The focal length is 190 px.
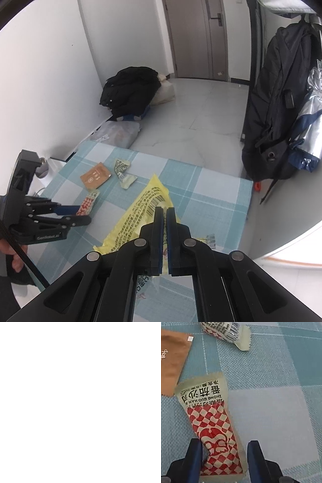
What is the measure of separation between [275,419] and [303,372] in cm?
6.3

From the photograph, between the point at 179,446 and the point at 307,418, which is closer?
the point at 179,446

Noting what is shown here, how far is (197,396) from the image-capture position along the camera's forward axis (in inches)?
5.03

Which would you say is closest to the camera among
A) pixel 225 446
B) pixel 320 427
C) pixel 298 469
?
pixel 225 446

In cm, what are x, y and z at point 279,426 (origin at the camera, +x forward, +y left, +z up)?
(15.6, -3.2, -2.0)

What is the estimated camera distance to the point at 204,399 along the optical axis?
0.417 feet

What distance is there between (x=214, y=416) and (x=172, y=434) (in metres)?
0.036

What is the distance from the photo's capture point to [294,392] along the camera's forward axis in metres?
0.172

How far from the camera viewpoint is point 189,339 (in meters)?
0.160

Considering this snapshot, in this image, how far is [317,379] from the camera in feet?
0.611

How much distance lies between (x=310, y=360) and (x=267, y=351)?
0.052m

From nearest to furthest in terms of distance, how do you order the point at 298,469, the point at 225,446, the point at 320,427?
the point at 225,446, the point at 298,469, the point at 320,427

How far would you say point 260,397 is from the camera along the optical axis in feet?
0.528

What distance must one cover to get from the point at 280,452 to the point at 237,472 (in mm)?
48

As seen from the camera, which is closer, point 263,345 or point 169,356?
point 169,356

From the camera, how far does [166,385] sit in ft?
0.460

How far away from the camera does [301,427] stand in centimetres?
16.1

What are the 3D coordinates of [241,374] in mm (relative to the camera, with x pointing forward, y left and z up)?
(164, 0, 25)

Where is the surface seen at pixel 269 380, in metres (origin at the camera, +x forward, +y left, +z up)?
(0.170, -0.025, 0.020)

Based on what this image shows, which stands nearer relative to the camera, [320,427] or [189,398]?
[189,398]

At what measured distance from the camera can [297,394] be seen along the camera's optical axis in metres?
0.173

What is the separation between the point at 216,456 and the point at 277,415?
2.66 inches
